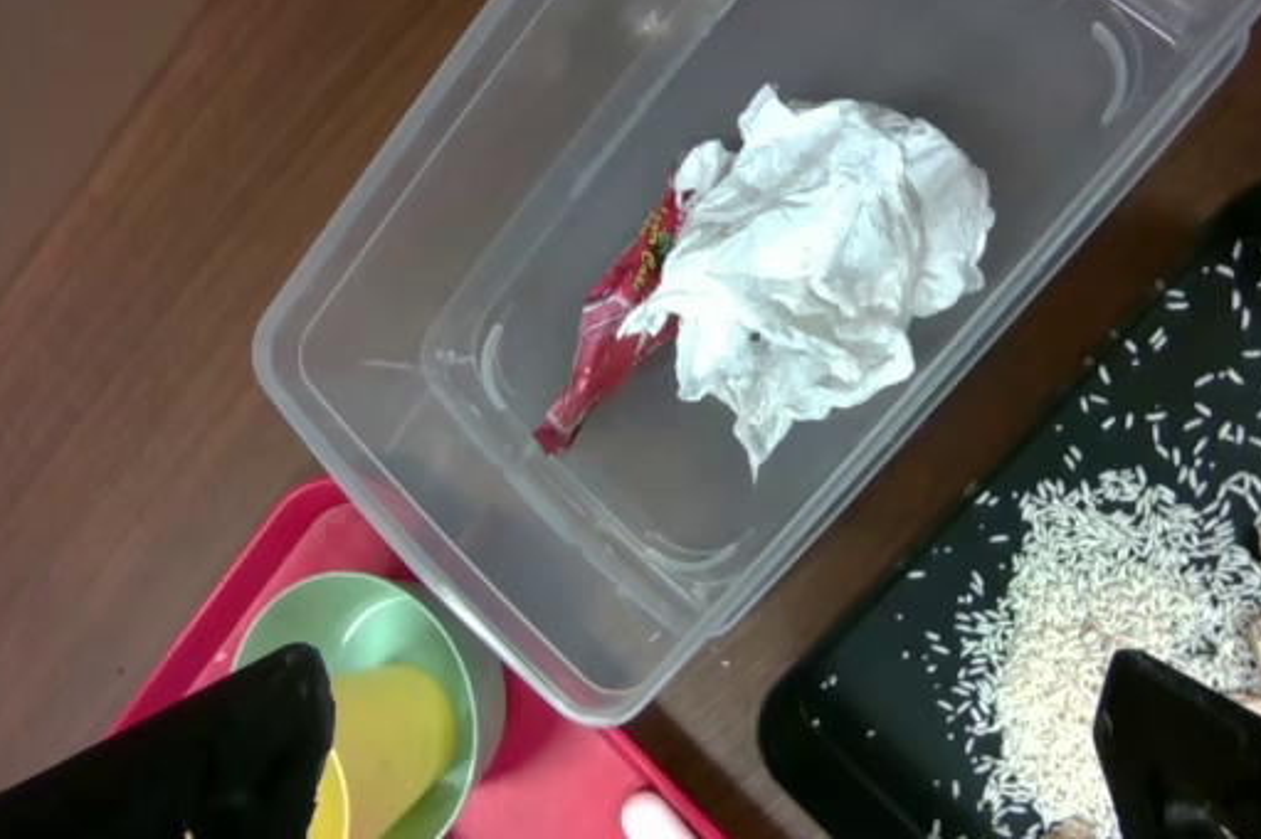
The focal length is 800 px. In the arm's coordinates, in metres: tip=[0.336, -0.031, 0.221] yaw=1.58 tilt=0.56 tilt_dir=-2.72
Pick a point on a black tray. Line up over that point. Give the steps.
Black tray: pixel (864, 761)
Where the gripper would land: (857, 526)
Error right in the picture ≈ 0.002 m
Error up in the picture ≈ -0.091 m
Picture right, in the arm's axes = (cos(yaw), sin(yaw)) = (cos(1.58), sin(1.58)) = (-0.009, 1.000)
Picture up, in the arm's axes = (-sin(yaw), cos(yaw)) = (-1.000, -0.009)
Move = error right · picture right + error up · picture up = 0.002 · (-0.009, 1.000) + (-0.091) · (-1.000, -0.009) = (0.091, 0.003) m
Goal = tip + move = (0.336, -0.031) + (0.091, 0.003) = (0.427, -0.028) m
Length of the move = √(0.091² + 0.003²) = 0.091 m
Lined up before the move (within 0.02 m)? 0.091 ≥ 0.02, so no
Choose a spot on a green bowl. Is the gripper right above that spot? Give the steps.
Green bowl: pixel (344, 613)
Where the gripper would land: (857, 526)
Error right in the picture ≈ -0.216 m
Error up in the picture ≈ -0.041 m
Picture right, in the arm's axes = (cos(yaw), sin(yaw)) = (cos(1.58), sin(1.58)) = (-0.009, 1.000)
Picture up, in the arm's axes = (-sin(yaw), cos(yaw)) = (-1.000, -0.009)
Move = error right · picture right + error up · picture up = -0.216 · (-0.009, 1.000) + (-0.041) · (-1.000, -0.009) = (0.043, -0.216) m
Goal = tip + move = (0.336, -0.031) + (0.043, -0.216) = (0.379, -0.247) m
Length of the move = √(0.043² + (-0.216)²) = 0.220 m
Lined up (within 0.02 m)? 0.220 ≥ 0.02, so no
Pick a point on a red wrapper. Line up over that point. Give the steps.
Red wrapper: pixel (608, 356)
Where the gripper would land: (857, 526)
Error right in the picture ≈ -0.099 m
Error up in the picture ≈ 0.068 m
Picture right, in the arm's axes = (cos(yaw), sin(yaw)) = (cos(1.58), sin(1.58)) = (-0.009, 1.000)
Picture up, in the arm's axes = (-sin(yaw), cos(yaw)) = (-1.000, -0.009)
Move = error right · picture right + error up · picture up = -0.099 · (-0.009, 1.000) + 0.068 · (-1.000, -0.009) = (-0.067, -0.100) m
Goal = tip + move = (0.336, -0.031) + (-0.067, -0.100) = (0.269, -0.131) m
Length of the move = √((-0.067)² + (-0.100)²) = 0.120 m
Lined up before the move (within 0.02 m)? 0.120 ≥ 0.02, so no
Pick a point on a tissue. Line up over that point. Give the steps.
Tissue: pixel (827, 247)
Where the gripper would land: (857, 526)
Error right in the picture ≈ -0.008 m
Error up in the picture ≈ 0.103 m
Picture right, in the arm's axes = (cos(yaw), sin(yaw)) = (cos(1.58), sin(1.58)) = (-0.009, 1.000)
Picture up, in the arm's axes = (-sin(yaw), cos(yaw)) = (-1.000, -0.009)
Move = error right · picture right + error up · picture up = -0.008 · (-0.009, 1.000) + 0.103 · (-1.000, -0.009) = (-0.103, -0.009) m
Goal = tip + move = (0.336, -0.031) + (-0.103, -0.009) = (0.233, -0.040) m
Length of the move = √((-0.103)² + (-0.009)²) = 0.103 m
Lined up before the move (within 0.02 m)? 0.103 ≥ 0.02, so no
